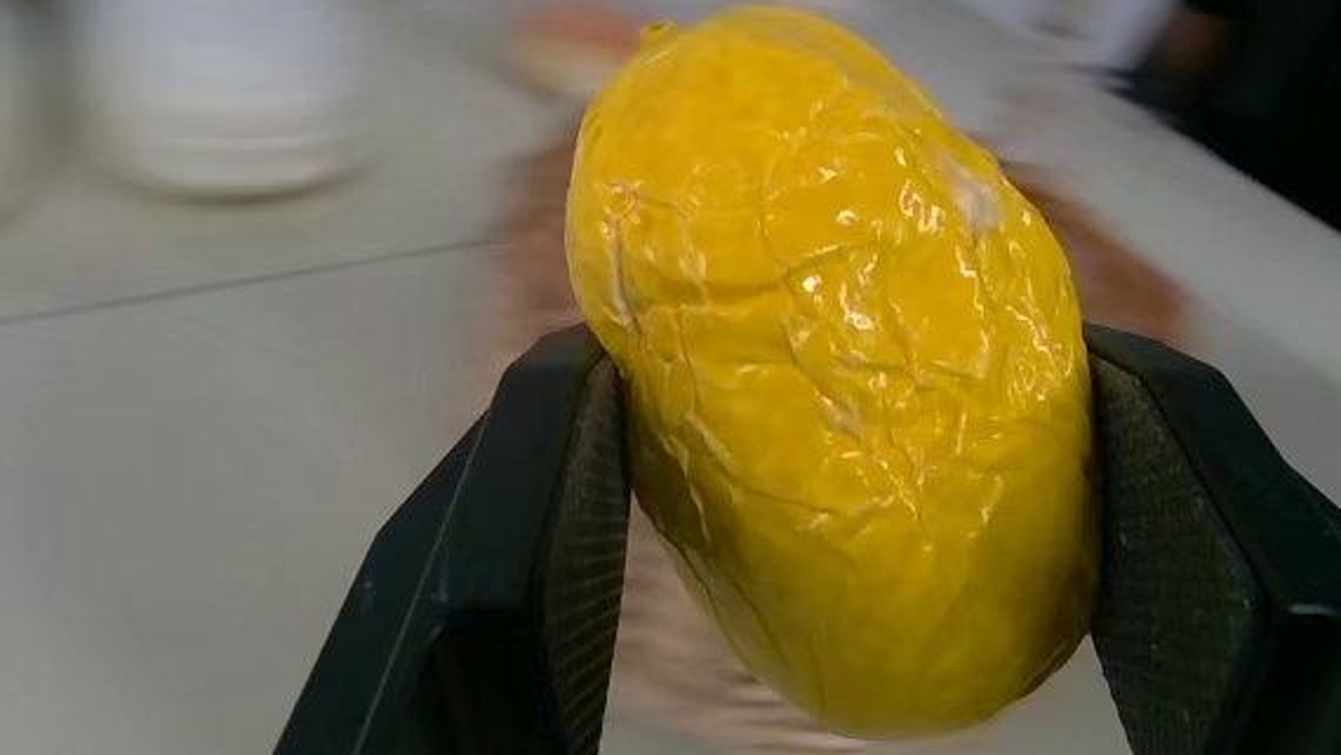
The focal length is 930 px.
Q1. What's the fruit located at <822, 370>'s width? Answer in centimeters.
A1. 4.3 cm

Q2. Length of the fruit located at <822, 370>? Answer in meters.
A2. 0.068 m

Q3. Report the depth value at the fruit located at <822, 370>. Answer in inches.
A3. 3.0 in

